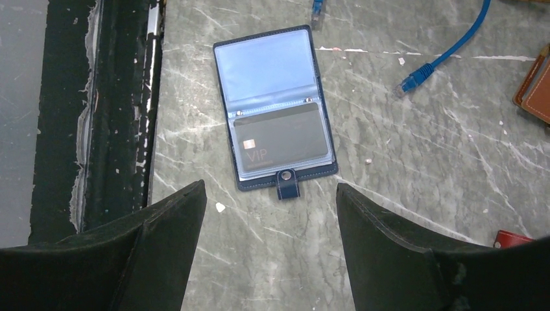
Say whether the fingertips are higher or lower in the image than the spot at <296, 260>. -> The fingertips are higher in the image.
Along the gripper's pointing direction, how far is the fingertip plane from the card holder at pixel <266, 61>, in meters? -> About 0.169 m along the axis.
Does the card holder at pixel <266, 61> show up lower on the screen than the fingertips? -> No.
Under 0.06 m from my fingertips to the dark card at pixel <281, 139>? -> no
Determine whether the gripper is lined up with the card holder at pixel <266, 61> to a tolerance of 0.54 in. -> no
